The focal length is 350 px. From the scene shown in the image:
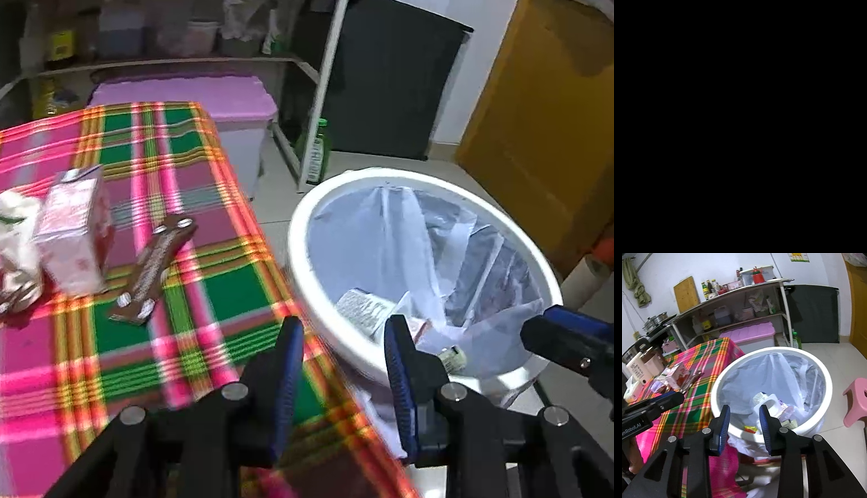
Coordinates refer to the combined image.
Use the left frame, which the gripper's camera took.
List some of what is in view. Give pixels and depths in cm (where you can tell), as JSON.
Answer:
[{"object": "pink carton", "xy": [71, 236], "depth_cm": 15.6}, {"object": "ochre wooden door", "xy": [589, 87], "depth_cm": 82.8}, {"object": "plaid tablecloth", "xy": [37, 389]}]

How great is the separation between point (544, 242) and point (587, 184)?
0.32 metres

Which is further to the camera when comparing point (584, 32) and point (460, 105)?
point (460, 105)

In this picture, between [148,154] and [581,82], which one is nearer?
[148,154]

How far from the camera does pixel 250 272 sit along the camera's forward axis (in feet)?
0.74

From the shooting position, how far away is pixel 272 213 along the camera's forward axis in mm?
1055

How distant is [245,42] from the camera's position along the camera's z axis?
0.97 meters

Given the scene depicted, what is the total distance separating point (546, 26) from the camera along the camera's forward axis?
0.91 metres

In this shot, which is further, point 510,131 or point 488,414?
point 510,131

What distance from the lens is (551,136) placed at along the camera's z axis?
1044mm

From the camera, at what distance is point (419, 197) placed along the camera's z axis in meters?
0.35

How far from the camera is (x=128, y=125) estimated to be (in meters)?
0.34

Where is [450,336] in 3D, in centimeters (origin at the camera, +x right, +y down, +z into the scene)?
(16.4, 10.3, 36.7)

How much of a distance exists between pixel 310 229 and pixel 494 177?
140.2 centimetres

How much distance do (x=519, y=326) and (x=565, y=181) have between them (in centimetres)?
112.8

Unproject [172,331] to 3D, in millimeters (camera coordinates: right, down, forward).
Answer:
(-78, 47, 184)

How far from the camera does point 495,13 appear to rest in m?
1.06

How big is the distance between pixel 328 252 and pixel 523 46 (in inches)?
55.82
